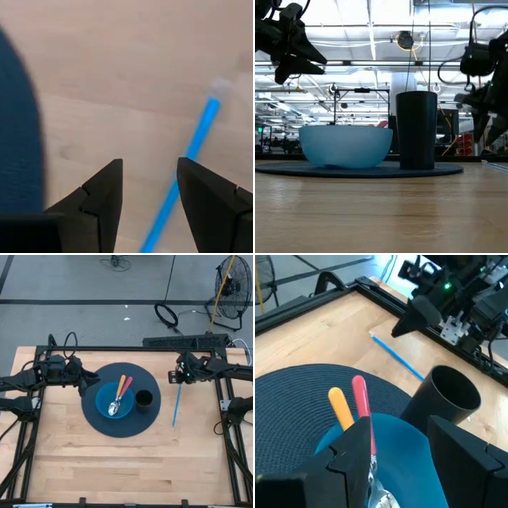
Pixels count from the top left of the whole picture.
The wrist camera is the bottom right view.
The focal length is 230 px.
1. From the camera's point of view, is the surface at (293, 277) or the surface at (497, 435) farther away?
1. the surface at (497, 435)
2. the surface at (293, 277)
2
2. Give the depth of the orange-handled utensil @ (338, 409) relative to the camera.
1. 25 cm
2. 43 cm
1
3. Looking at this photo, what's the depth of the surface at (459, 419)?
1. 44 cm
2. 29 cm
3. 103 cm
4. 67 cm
2
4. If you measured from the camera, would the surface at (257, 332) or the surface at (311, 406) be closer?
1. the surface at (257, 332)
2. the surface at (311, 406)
2
